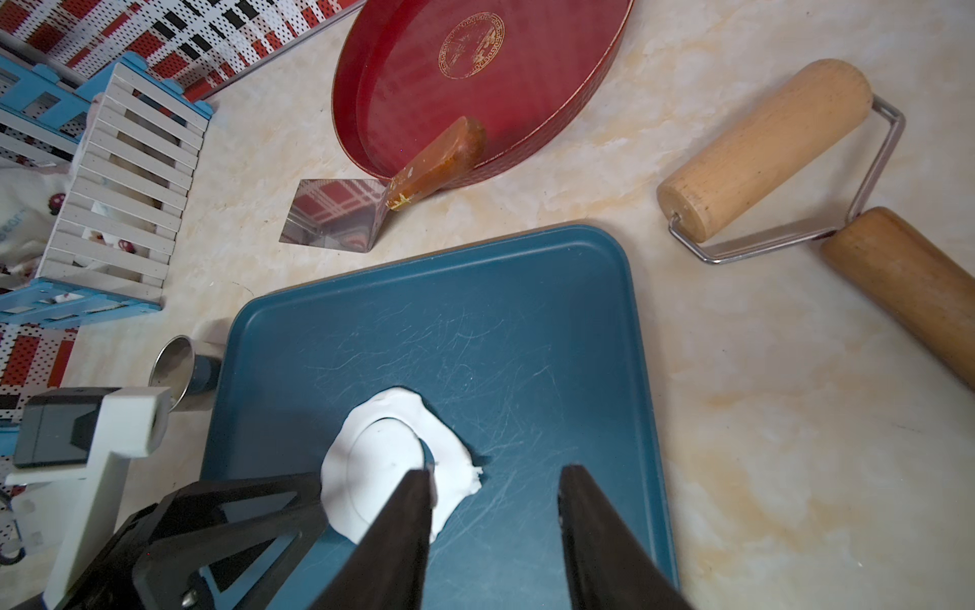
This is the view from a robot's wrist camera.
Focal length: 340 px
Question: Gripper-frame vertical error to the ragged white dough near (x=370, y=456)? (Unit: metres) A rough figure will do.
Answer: Move 0.11m down.

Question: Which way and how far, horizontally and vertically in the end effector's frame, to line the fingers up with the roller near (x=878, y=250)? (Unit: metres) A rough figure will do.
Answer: You'd move 0.17m right and 0.04m up.

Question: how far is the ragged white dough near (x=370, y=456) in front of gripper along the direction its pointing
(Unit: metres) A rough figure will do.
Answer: Close to 0.11m.

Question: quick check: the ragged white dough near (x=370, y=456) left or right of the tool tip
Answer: Left, as far as I can tell.

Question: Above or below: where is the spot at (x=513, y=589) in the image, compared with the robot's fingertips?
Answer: In the image, the spot at (x=513, y=589) is below the robot's fingertips.

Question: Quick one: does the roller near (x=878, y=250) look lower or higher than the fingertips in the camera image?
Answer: In the camera image, the roller near (x=878, y=250) appears higher than the fingertips.

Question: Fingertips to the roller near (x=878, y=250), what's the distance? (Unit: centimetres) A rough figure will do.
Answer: Close to 19cm.

